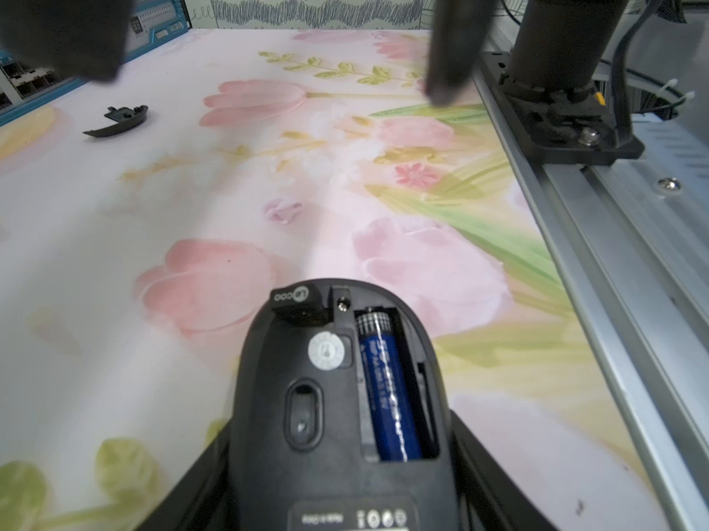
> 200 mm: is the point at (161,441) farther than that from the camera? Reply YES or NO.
NO.
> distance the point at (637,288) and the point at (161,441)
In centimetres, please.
Roughly 20 cm.
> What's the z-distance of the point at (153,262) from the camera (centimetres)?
Roughly 14 cm.
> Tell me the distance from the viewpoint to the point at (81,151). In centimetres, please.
Roughly 21 cm.
